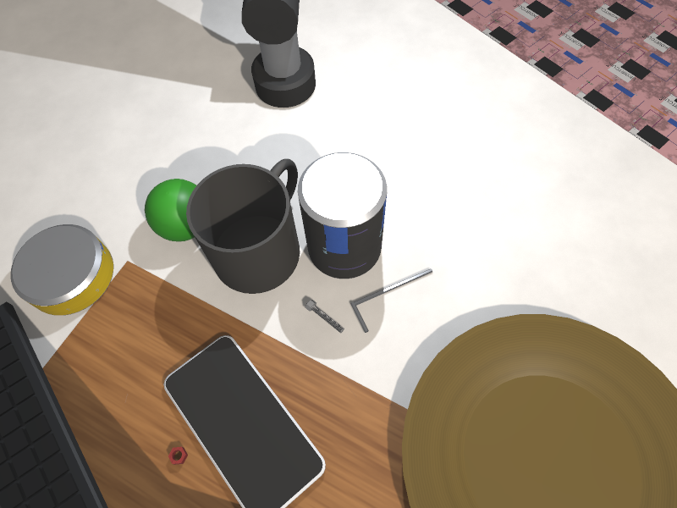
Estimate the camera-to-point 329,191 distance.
41.8 centimetres
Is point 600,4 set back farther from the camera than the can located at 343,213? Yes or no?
yes
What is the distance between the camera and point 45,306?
46.9 centimetres
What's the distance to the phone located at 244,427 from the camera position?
43.5 centimetres
